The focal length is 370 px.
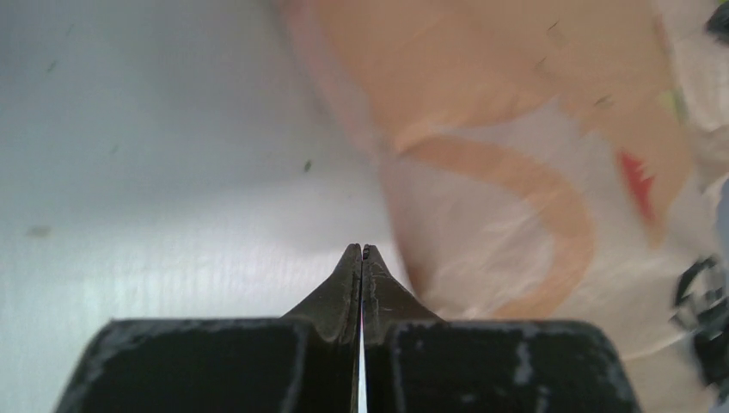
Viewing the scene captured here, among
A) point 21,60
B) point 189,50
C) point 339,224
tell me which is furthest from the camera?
point 339,224

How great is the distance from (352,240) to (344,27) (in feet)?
0.385

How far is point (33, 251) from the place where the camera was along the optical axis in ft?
0.423

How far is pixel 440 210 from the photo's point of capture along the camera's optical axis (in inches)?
4.61

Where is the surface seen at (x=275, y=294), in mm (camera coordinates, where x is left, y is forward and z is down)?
(47, 190, 45)

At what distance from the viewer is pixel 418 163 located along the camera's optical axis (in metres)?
0.116

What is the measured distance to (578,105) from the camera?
119mm

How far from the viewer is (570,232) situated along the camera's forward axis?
0.382ft

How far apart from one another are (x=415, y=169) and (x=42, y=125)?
123 millimetres

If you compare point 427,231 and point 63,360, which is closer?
point 427,231

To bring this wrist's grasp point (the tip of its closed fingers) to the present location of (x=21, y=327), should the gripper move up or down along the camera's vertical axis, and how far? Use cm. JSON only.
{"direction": "down", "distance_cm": 2.6}

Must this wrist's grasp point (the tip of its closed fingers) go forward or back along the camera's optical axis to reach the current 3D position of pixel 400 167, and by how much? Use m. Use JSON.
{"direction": "back", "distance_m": 0.031}

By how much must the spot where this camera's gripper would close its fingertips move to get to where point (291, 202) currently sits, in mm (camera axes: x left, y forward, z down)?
(35, 30, -20)

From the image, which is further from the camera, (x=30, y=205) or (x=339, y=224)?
(x=339, y=224)

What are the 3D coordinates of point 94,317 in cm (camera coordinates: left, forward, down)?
(10.9, 14.6, 4.4)

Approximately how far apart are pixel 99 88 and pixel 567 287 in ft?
0.555

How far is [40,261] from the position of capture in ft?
0.430

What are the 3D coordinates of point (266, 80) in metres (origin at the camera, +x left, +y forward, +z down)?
(0.042, 0.155, -0.054)

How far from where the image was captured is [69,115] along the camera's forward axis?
0.123 meters

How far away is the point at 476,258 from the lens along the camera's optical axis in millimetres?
117

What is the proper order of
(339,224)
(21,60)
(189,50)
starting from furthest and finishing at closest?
(339,224), (189,50), (21,60)

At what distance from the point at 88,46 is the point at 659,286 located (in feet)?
0.664

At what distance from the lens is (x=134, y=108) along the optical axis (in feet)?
0.435

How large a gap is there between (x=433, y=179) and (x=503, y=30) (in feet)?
0.177

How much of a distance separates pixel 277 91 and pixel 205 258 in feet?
0.263

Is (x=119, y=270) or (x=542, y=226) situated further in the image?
(x=119, y=270)

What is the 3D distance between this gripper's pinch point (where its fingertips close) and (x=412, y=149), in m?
0.052
